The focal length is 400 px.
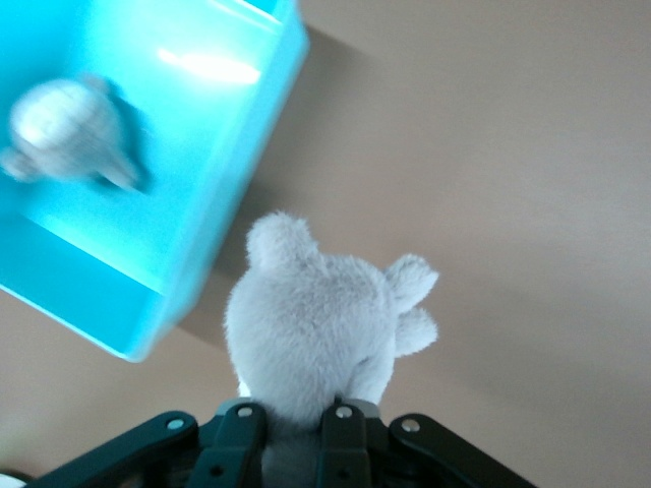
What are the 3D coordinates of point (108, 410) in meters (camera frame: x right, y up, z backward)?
(-0.268, -0.197, -0.475)

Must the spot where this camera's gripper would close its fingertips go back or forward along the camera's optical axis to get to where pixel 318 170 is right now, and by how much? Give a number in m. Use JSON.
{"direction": "forward", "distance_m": 0.206}

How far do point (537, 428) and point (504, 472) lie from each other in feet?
1.216

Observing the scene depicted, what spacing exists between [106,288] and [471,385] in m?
0.383

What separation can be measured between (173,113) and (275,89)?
12.1 cm

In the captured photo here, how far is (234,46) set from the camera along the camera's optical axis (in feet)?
1.174

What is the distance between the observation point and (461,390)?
0.400 meters

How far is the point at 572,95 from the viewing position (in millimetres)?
327

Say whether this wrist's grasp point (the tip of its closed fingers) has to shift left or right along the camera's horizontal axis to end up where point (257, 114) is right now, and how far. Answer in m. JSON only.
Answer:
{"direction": "left", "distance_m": 0.046}

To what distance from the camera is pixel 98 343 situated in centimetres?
33.5

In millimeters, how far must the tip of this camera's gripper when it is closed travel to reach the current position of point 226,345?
284

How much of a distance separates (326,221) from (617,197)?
0.258 meters

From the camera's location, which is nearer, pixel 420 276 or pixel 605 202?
pixel 420 276

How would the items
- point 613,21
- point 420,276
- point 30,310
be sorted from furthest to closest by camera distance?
point 30,310, point 613,21, point 420,276

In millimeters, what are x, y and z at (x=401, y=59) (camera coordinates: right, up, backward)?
(63, 164, -339)

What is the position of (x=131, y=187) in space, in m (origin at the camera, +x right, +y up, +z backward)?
(-0.204, 0.063, -0.406)

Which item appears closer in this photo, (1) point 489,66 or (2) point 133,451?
(2) point 133,451

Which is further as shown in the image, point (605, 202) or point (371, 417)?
point (605, 202)

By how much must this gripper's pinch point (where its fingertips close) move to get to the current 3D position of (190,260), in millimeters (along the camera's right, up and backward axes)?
(-108, 52, -175)

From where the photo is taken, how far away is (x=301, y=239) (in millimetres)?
142

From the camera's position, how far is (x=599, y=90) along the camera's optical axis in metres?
0.323

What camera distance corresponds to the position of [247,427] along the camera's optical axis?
0.114m

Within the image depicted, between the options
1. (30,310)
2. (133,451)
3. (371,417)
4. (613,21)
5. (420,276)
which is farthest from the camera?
(30,310)

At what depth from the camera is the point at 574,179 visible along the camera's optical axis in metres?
0.341

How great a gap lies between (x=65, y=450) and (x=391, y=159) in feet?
1.766

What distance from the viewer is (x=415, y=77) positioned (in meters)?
0.341

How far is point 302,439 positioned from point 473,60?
0.331m
